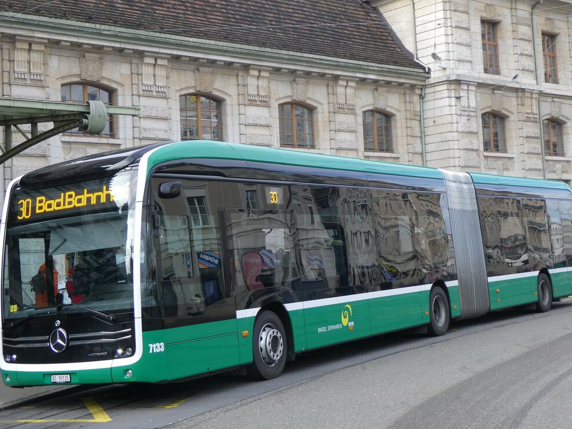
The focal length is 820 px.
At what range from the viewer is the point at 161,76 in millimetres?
21606

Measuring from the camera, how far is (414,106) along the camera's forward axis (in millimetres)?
28787

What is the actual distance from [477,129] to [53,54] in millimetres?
15873

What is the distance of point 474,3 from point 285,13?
24.7 feet

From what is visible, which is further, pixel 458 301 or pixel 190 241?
pixel 458 301

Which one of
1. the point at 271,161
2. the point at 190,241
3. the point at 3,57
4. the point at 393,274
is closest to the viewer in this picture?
the point at 190,241

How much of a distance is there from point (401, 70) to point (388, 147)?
263 cm

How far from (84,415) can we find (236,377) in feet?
9.05

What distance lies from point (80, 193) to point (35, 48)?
1086 centimetres

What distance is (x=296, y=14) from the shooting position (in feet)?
87.5

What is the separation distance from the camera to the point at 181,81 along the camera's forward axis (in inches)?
873

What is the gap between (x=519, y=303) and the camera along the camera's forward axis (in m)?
18.6

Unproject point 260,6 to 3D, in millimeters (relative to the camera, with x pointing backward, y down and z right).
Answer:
(-25761, -6520, -786)

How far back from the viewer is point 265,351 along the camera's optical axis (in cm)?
1100

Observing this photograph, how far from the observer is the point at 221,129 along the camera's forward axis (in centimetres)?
2349

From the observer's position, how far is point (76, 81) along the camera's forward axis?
20301mm

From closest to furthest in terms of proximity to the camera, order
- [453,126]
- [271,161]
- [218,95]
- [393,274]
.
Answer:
1. [271,161]
2. [393,274]
3. [218,95]
4. [453,126]

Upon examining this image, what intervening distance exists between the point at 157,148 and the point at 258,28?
1585cm

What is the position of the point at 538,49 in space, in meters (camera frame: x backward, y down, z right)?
(-31.85, -6.35, 9.73)

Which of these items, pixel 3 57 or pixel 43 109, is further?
pixel 3 57

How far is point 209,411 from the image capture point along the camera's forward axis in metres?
8.93

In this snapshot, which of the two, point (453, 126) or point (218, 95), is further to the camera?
point (453, 126)

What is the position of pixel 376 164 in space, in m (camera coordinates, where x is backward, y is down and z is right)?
(-14.42, -0.87, 1.59)
